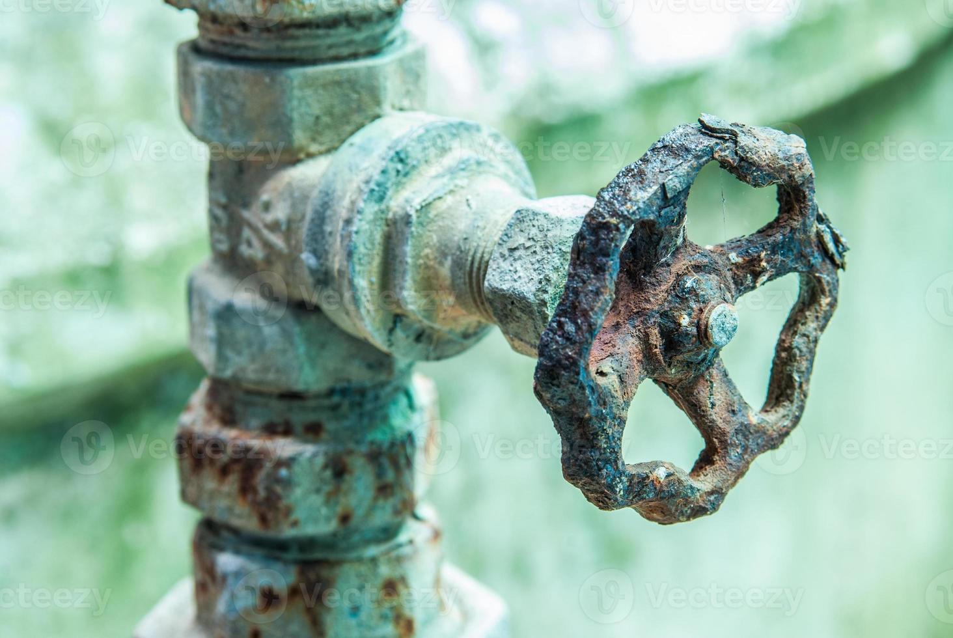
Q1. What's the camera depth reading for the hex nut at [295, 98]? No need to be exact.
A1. 33 cm

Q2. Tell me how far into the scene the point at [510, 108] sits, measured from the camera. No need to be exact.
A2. 48 cm

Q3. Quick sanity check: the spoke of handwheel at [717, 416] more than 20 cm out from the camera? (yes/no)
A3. yes

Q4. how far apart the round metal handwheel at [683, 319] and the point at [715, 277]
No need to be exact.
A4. 1 cm

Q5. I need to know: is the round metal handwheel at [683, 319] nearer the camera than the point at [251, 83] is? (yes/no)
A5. yes

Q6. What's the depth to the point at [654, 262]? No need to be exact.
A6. 28 cm

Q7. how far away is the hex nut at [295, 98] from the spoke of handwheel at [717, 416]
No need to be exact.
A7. 9 cm

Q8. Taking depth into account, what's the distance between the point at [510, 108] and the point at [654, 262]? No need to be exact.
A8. 21 cm

